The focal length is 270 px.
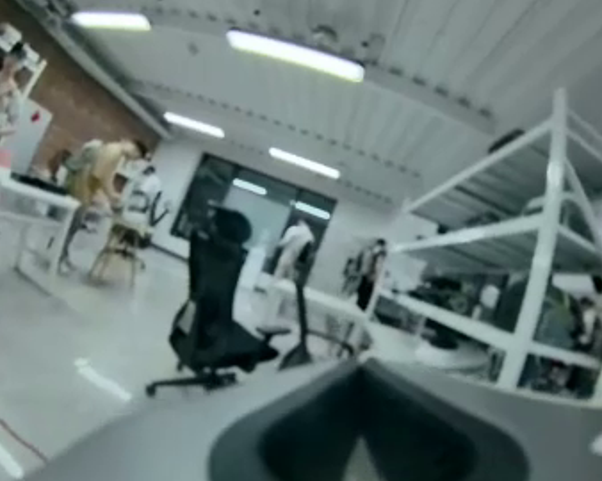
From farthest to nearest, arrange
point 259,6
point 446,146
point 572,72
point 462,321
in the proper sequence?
point 446,146
point 259,6
point 572,72
point 462,321

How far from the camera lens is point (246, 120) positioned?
414.6 centimetres

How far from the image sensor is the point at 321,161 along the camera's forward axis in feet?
13.644

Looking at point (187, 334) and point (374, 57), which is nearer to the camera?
point (187, 334)

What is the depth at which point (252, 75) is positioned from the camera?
10.036 feet

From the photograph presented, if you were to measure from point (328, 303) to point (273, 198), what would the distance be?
3370 millimetres

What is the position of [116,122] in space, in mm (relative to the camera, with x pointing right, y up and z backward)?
(-3455, 2090, -4365)

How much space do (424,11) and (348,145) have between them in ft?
8.460

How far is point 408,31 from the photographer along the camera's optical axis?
1578 mm

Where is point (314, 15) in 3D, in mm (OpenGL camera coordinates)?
(31, 1844, -1804)

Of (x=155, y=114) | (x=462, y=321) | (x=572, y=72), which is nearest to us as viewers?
(x=462, y=321)

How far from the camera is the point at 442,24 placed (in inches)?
54.14

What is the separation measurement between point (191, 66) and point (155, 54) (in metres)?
0.590

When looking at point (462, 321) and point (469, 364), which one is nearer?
point (462, 321)

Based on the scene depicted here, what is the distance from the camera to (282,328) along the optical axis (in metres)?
1.475

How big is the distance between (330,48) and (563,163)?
7.292 feet

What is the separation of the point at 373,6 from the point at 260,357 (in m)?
2.421

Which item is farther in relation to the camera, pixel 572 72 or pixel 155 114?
pixel 155 114

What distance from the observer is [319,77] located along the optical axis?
2.628m

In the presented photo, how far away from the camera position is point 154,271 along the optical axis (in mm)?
4079

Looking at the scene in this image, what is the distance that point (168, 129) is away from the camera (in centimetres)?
505.2

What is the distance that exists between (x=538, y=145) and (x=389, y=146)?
9.172ft

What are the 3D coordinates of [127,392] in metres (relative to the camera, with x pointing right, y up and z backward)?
(-0.977, -0.822, -1.291)
